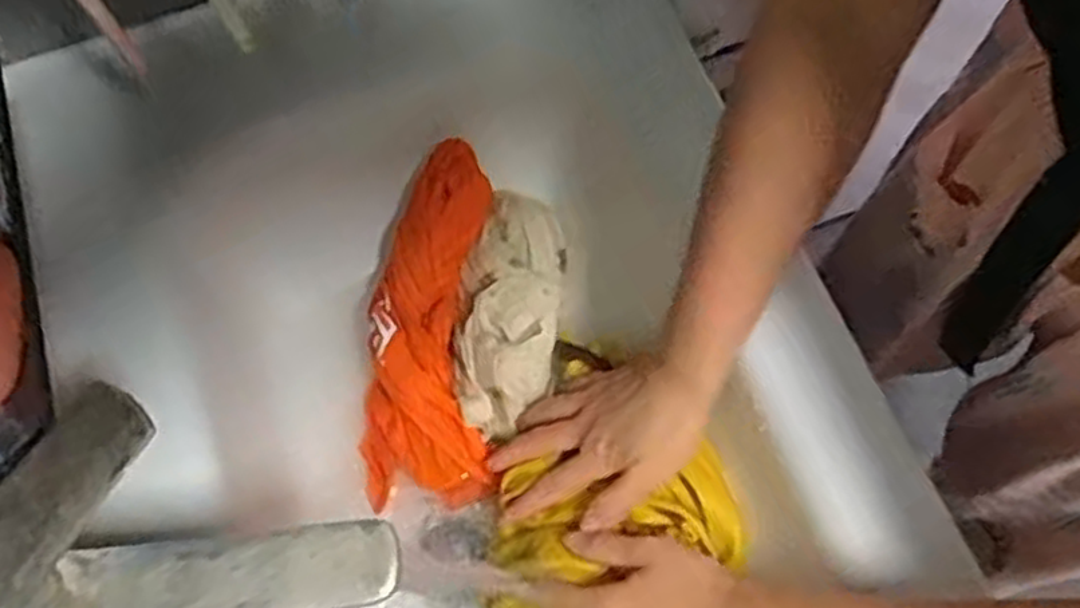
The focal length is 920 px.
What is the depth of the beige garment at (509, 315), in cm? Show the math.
Edge pixels: (525, 195), (491, 441)
Real size ≈ 17.7 cm
Apparent size = √((525 - 491)² + (441 - 195)²) = 248 px
Depth = focal length · real size / apparent size = 920 · 17.7 / 248 = 65.7 cm
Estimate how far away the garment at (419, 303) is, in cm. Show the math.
Edge pixels: (448, 139), (452, 507)
Real size ≈ 26.1 cm
Apparent size = √((452 - 448)² + (507 - 139)²) = 368 px
Depth = focal length · real size / apparent size = 920 · 26.1 / 368 = 65.2 cm
